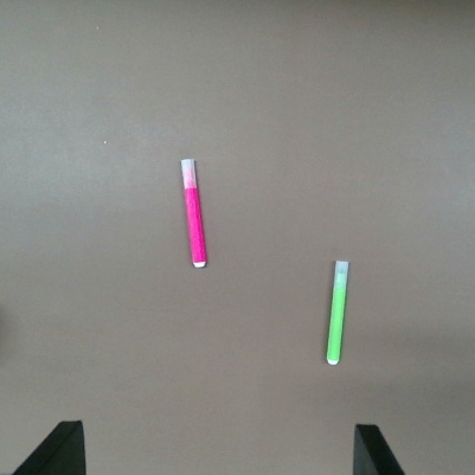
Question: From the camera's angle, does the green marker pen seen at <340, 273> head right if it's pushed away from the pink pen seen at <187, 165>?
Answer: yes

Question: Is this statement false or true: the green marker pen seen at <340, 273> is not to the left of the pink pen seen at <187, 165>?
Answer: true

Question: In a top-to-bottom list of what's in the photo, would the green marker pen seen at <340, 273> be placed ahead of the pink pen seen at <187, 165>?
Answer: no

